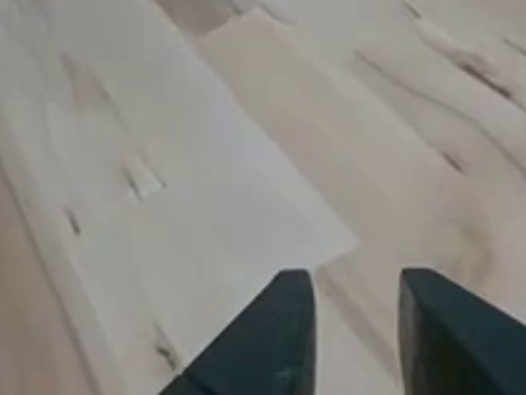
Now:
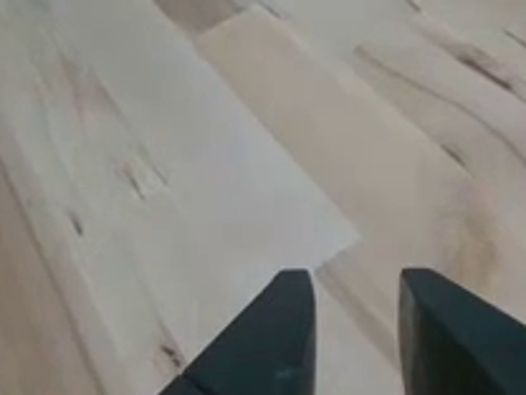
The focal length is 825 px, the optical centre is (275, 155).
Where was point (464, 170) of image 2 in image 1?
[462, 178]
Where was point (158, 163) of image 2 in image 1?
[156, 164]
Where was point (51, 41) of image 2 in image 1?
[52, 40]
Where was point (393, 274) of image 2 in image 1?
[391, 276]
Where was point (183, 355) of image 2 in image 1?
[178, 355]
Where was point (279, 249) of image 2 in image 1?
[275, 251]
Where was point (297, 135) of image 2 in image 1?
[296, 139]
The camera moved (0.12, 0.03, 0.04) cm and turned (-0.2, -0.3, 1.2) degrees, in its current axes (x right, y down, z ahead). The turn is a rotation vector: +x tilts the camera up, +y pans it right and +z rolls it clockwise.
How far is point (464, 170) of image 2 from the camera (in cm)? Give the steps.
Same point in image 1: (462, 178)
Lens distortion: small
Without the rotation = (462, 178) rotated by (0.2, 0.3, -1.2) degrees = (467, 171)
Shift in x = 467 − 464 = 3 px, too small to triangulate
Depth by eye ≈ 28.4 cm
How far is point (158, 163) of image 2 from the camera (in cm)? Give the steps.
Same point in image 1: (156, 164)
Lens distortion: small
Without the rotation = (156, 164) rotated by (0.2, 0.3, -1.2) degrees = (161, 164)
Shift in x = 161 − 158 = 3 px, too small to triangulate
Depth by eye ≈ 32.7 cm
